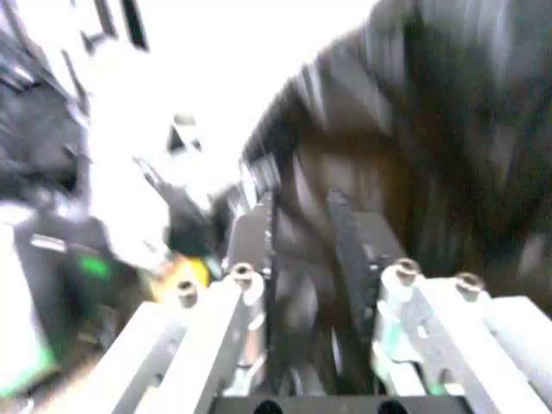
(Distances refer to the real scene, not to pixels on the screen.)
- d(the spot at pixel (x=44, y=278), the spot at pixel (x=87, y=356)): 15cm
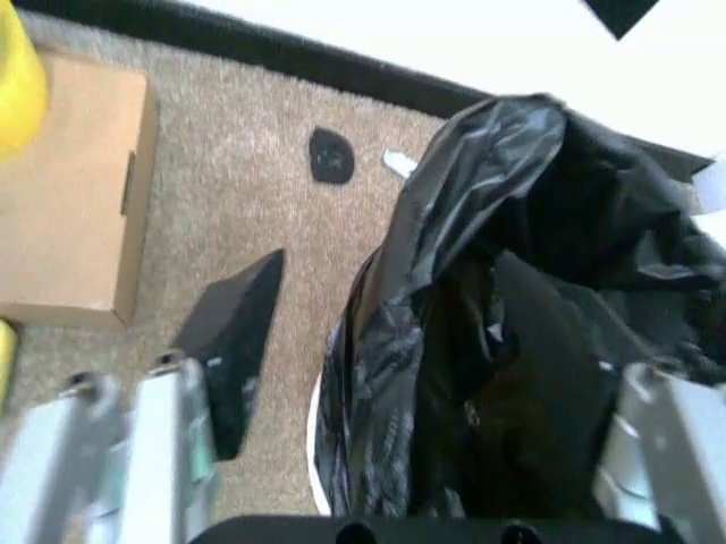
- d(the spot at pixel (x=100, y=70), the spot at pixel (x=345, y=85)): 28cm
